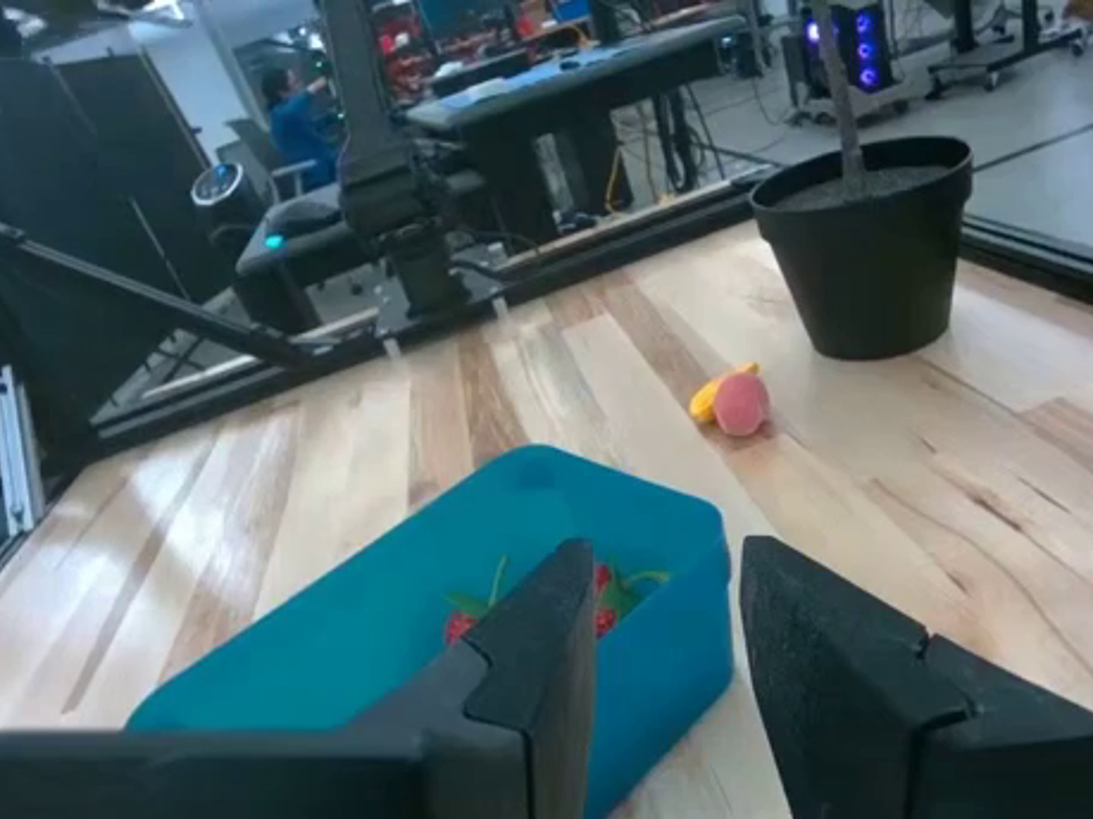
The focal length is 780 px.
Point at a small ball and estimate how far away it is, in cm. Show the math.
Location: (744, 391)
Edges: (741, 374), (741, 436)
Size in pixels = 436 - 374 = 62 px
True size ≈ 3.4 cm
Depth = focal length * true size / size in pixels = 780 * 3.4 / 62 = 42.8 cm
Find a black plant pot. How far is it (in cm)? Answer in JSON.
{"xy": [865, 251], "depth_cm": 40.9}
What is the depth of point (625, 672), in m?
0.233
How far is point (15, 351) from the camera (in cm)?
65.2
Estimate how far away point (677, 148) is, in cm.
155.5
